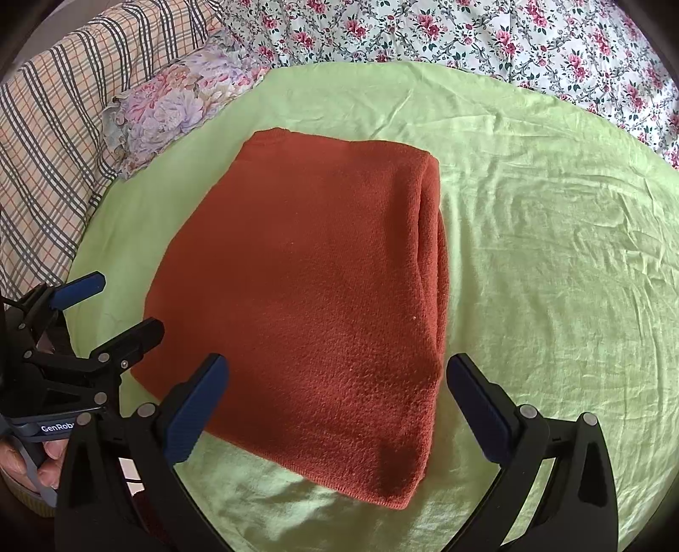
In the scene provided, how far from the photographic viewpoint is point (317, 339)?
146 millimetres

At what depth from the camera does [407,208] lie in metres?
0.184

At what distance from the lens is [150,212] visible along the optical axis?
1.065ft

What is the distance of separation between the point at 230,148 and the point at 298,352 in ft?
1.252

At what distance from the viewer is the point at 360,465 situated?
0.109 metres

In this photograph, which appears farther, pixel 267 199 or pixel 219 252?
pixel 267 199

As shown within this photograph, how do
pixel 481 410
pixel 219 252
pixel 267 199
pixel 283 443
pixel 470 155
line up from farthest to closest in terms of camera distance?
pixel 470 155 → pixel 267 199 → pixel 219 252 → pixel 283 443 → pixel 481 410

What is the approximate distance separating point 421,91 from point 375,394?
436 mm

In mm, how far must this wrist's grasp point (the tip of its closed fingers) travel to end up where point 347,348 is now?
12

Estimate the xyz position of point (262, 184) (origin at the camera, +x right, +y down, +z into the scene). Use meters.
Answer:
(-0.069, -0.088, 0.226)

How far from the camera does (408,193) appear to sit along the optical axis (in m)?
0.188

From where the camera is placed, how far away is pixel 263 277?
171mm

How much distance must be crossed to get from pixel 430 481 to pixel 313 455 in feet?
0.235

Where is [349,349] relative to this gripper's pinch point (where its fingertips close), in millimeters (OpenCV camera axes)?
(6, 2, 11)

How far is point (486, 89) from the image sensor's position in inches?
11.73

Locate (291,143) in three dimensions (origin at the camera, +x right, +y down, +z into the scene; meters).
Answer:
(-0.052, -0.159, 0.273)

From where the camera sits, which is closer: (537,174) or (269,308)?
(269,308)

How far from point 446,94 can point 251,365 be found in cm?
45.2

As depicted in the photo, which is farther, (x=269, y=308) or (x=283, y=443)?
(x=269, y=308)

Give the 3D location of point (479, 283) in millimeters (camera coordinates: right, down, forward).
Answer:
(111, 4, 181)

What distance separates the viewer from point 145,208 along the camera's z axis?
336 mm

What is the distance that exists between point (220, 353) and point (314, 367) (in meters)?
0.063

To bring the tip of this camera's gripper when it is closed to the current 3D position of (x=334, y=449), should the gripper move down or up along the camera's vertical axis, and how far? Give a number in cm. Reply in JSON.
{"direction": "down", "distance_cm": 5.3}

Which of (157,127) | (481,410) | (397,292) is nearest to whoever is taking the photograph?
(481,410)

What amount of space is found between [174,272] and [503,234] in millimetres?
293

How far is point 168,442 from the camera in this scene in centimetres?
5.3

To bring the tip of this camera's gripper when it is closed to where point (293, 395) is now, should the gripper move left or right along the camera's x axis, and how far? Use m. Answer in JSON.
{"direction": "left", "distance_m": 0.026}
